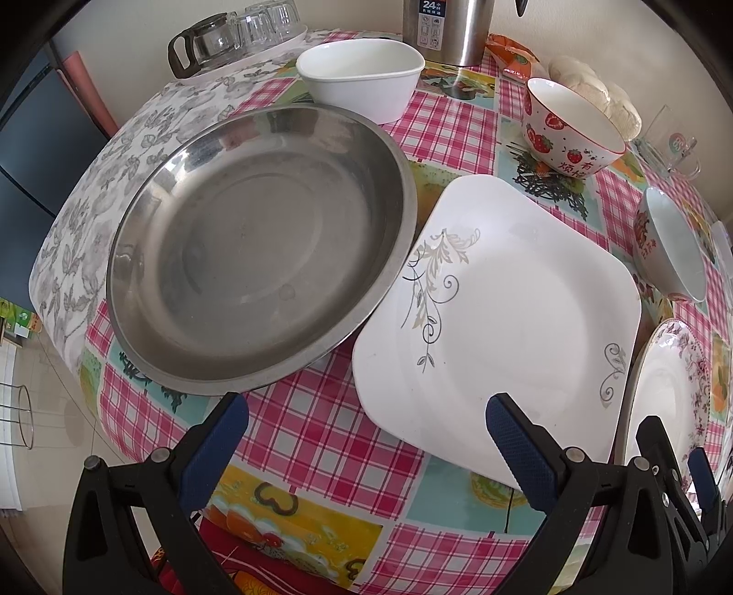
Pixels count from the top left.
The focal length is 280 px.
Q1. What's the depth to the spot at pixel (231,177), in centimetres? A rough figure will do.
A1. 20cm

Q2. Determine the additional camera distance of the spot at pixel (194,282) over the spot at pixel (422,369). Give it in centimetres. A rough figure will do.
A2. 3cm

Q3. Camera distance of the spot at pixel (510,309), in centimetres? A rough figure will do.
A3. 15cm

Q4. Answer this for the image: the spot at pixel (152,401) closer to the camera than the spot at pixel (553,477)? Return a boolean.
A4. false

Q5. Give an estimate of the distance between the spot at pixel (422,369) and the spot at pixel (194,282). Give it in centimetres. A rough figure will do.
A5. 16cm

